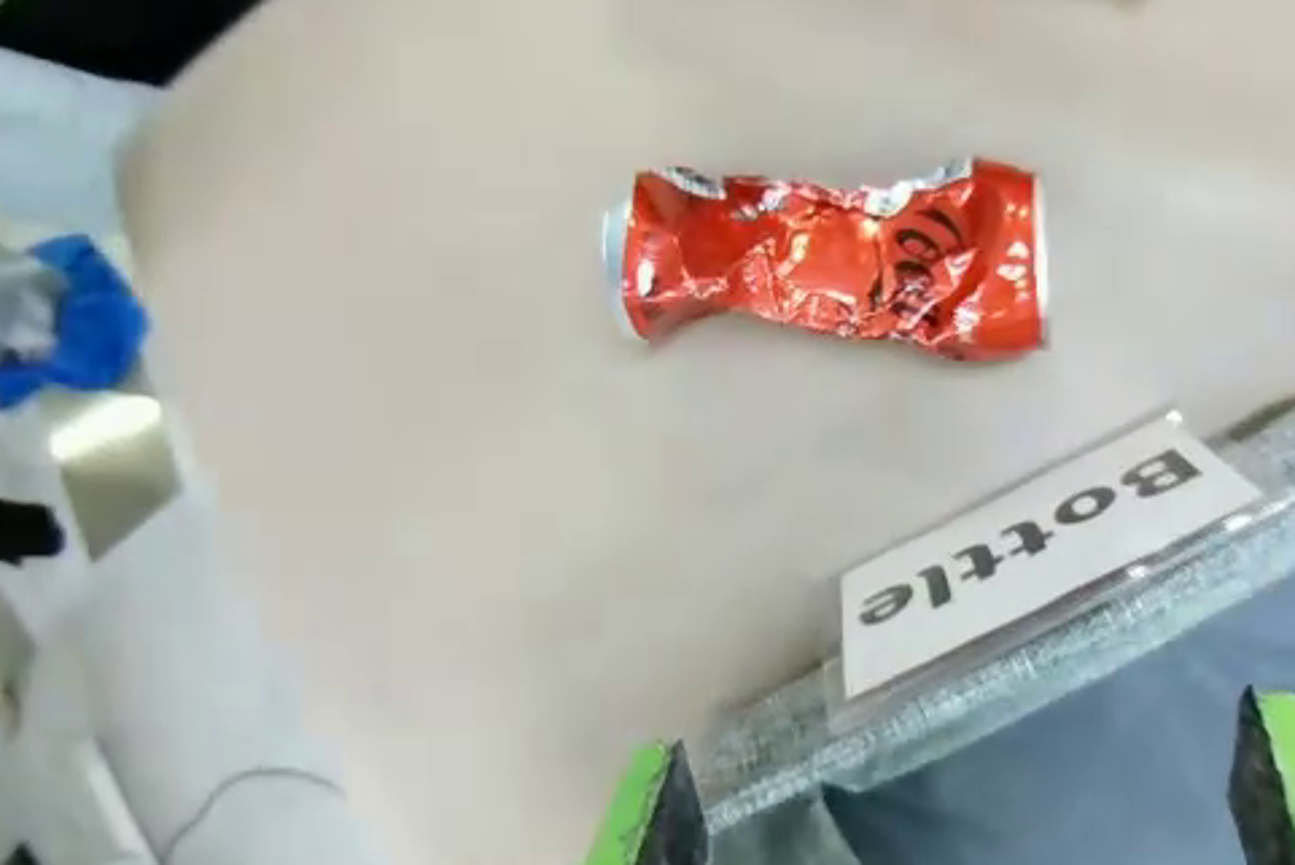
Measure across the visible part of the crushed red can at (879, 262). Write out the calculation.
Actual size: about 11.6 cm
Endpoints: (610, 272), (1046, 257)
Size in pixels = sqrt((1046 - 610)^2 + (272 - 257)^2) = 436 px
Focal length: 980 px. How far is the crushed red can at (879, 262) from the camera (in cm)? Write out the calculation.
Distance = focal length * actual size / size in pixels = 980 * 11.6 / 436 = 26.1 cm
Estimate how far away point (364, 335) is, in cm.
32.3
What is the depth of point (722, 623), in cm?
30.4
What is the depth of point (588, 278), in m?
0.31
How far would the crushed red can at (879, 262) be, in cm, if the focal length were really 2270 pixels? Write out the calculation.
Distance = focal length * actual size / size in pixels = 2270 * 11.6 / 436 = 60.4 cm
